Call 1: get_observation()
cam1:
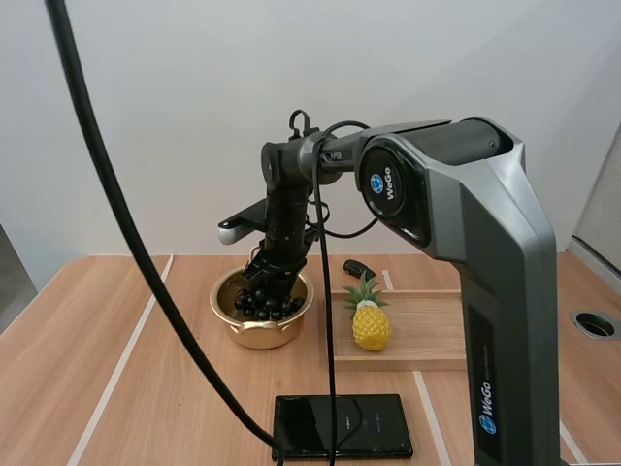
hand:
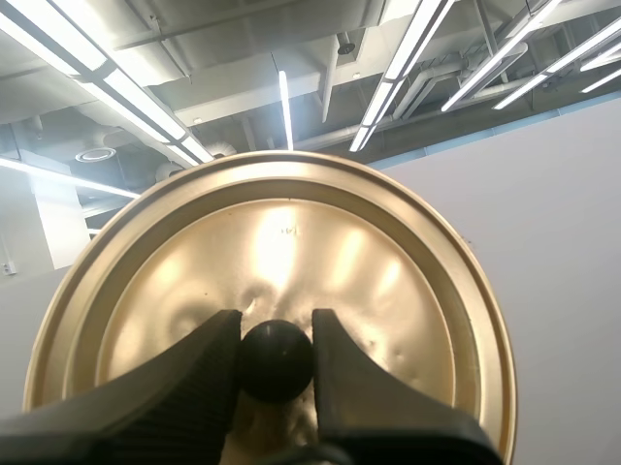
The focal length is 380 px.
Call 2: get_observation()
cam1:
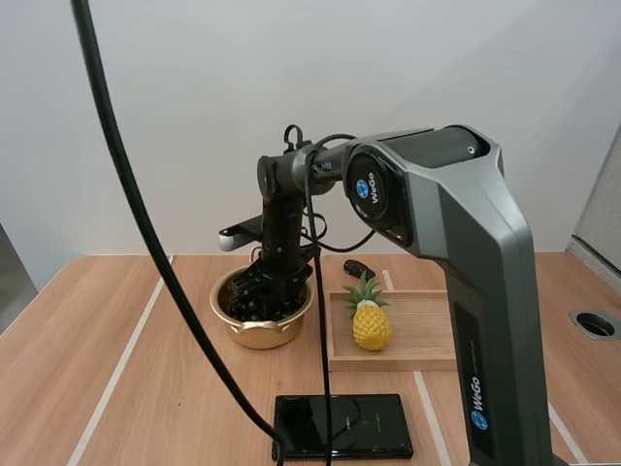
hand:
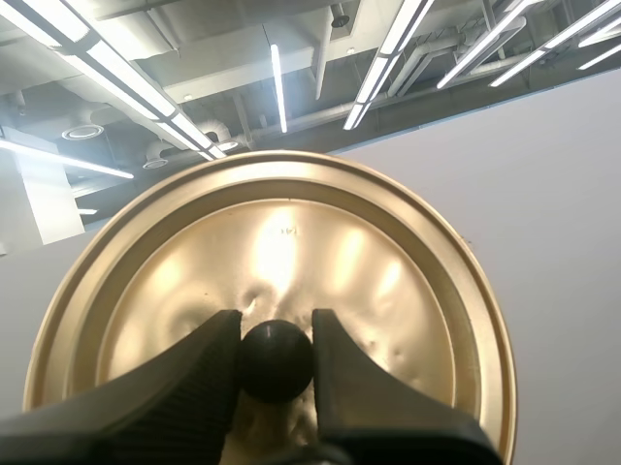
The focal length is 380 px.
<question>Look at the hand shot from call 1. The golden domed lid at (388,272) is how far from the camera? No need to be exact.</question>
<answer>15 centimeters</answer>
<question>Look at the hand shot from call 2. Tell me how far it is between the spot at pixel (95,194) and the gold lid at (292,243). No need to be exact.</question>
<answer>493 centimeters</answer>
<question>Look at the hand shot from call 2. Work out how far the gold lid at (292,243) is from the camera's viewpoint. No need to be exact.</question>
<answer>14 centimeters</answer>
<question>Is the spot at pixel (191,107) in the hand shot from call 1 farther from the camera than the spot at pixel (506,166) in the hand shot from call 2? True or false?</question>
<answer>true</answer>
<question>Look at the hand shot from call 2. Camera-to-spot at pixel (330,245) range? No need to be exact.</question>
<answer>15 centimeters</answer>
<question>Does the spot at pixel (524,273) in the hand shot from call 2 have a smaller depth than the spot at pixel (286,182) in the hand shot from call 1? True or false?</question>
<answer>false</answer>
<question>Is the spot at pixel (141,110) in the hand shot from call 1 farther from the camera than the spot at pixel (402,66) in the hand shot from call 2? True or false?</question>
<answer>false</answer>
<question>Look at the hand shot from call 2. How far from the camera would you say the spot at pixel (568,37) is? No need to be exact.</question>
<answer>400 centimeters</answer>
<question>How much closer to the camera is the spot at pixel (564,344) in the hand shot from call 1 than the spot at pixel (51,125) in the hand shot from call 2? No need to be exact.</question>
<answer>268 centimeters</answer>
